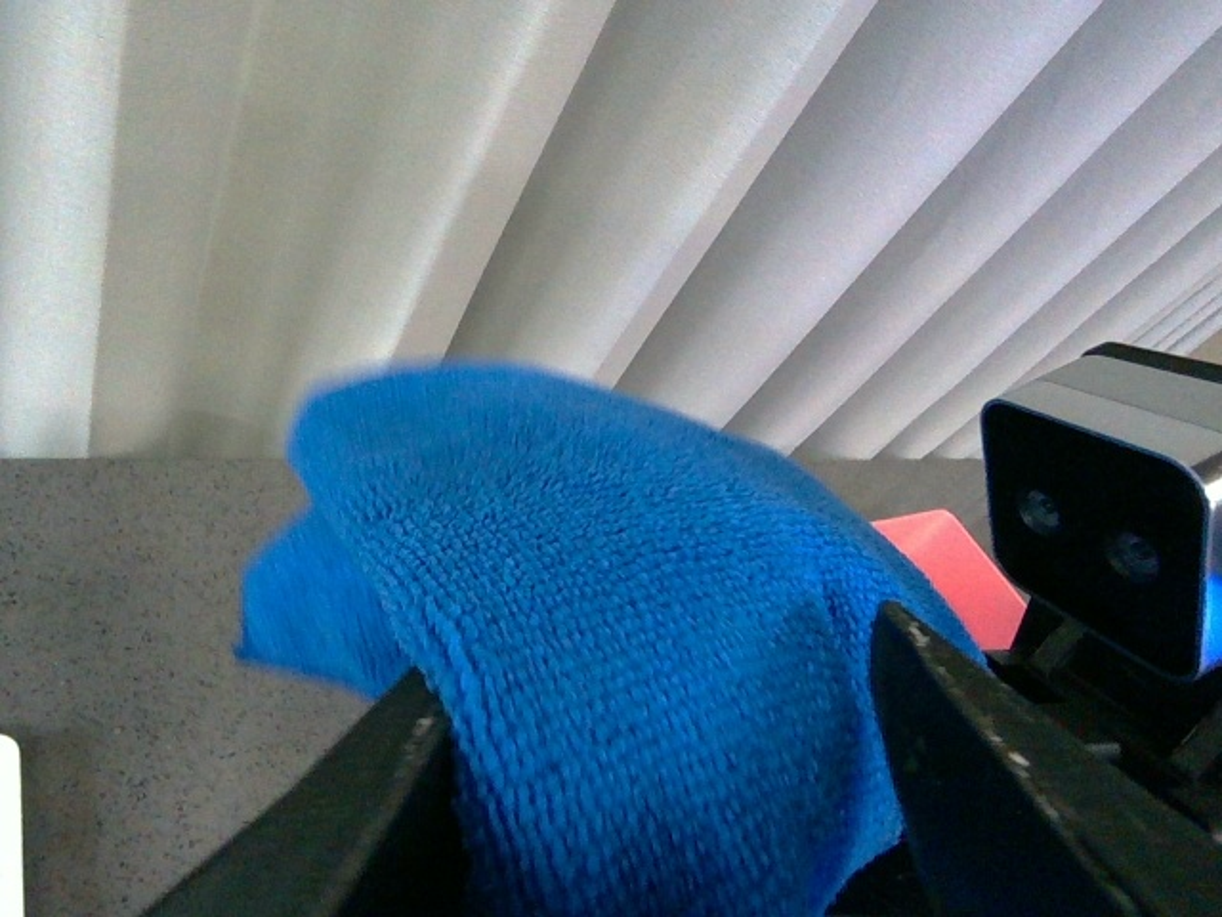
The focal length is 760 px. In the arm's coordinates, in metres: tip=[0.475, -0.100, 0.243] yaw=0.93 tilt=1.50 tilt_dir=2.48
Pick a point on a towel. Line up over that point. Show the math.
Towel: pixel (629, 591)
Spot straight below the gripper: (676, 631)
Error right in the image ≈ -0.011 m
Error up in the image ≈ -0.004 m
Image right, in the arm's axes = (cos(yaw), sin(yaw)) = (cos(0.93), sin(0.93)) = (0.598, 0.802)
Image up, in the arm's axes = (-sin(yaw), cos(yaw)) = (-0.802, 0.598)
Move = error right × image right + error up × image up = -0.011 × (0.598, 0.802) + (-0.004) × (-0.802, 0.598) = (-0.003, -0.011) m
Goal = tip + move = (0.475, -0.100) + (-0.003, -0.011) = (0.472, -0.111) m
Length of the move = √((-0.003)² + (-0.011)²) = 0.011 m
Lined up before moving (within 0.02 m)? 0.011 < 0.02, so yes
